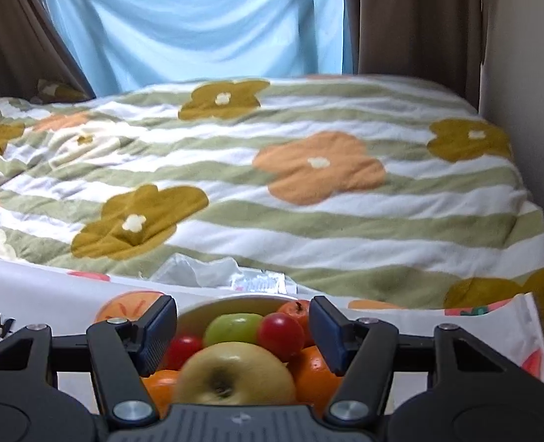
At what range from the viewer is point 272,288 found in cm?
51.2

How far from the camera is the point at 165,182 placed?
0.81 meters

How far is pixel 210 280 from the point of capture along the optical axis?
534mm

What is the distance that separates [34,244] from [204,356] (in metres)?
0.73

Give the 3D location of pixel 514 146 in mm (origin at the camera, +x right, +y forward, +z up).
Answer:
(767, 961, 228)

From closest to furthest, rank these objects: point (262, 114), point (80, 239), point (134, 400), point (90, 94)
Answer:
point (134, 400), point (80, 239), point (262, 114), point (90, 94)

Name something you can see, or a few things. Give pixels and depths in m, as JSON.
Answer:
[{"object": "bowl", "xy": [195, 313], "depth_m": 0.289}]

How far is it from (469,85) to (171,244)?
1.18m

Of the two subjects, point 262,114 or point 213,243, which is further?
point 262,114

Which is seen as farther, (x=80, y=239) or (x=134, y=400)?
(x=80, y=239)

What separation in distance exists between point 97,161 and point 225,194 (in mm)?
450

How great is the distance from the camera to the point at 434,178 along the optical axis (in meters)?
0.73

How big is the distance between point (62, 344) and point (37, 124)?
137.2 centimetres

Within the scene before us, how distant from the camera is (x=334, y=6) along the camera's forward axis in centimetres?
127.7

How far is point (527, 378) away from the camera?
0.197 feet

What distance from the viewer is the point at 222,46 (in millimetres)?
1413

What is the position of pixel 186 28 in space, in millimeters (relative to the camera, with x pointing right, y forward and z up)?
(-343, 1372, 806)

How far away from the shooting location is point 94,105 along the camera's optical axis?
3.968 ft
